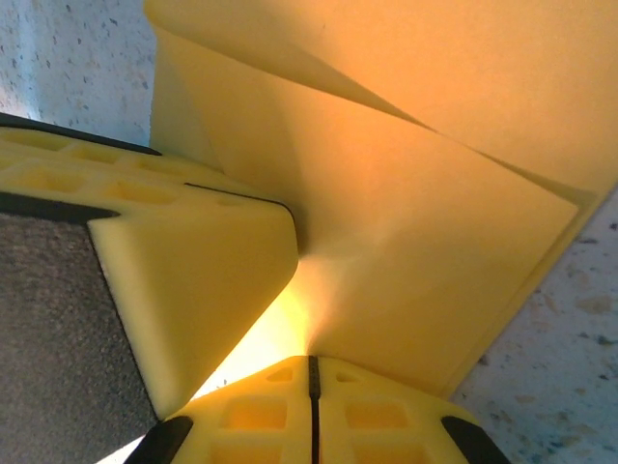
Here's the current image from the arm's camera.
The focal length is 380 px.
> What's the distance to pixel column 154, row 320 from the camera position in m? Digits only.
0.053
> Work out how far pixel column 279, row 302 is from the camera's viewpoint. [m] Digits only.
0.093
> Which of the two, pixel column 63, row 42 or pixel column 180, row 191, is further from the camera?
pixel column 63, row 42
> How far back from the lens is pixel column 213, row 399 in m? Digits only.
0.068
